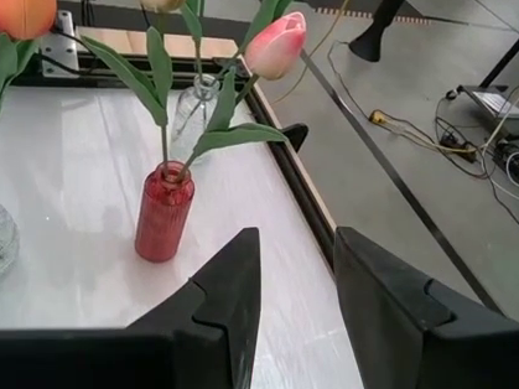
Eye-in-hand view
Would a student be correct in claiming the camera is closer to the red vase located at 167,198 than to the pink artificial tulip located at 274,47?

No

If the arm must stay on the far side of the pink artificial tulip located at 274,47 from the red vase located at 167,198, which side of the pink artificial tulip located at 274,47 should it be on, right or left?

Right

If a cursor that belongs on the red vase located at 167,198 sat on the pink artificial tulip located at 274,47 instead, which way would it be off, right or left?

Right

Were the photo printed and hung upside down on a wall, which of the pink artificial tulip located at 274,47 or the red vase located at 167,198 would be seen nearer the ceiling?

The red vase

